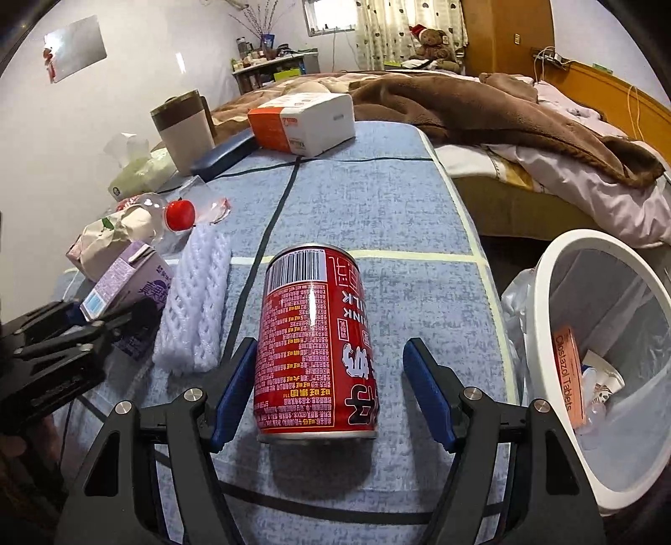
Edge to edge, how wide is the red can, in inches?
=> 1.8 inches
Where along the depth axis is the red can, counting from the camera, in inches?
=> 3.2 inches
